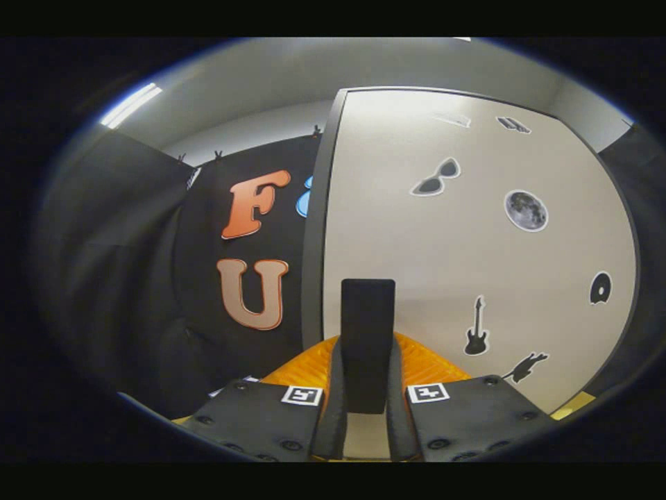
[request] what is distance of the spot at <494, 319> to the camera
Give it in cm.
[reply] about 14.6 cm
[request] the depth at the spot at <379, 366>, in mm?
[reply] about 114 mm
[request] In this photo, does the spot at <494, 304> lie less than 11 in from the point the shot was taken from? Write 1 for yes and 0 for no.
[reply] 1
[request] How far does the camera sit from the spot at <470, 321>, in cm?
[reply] about 15.2 cm
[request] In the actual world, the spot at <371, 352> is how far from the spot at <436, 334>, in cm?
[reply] about 7.3 cm
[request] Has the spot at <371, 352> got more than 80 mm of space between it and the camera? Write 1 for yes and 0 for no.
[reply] 1
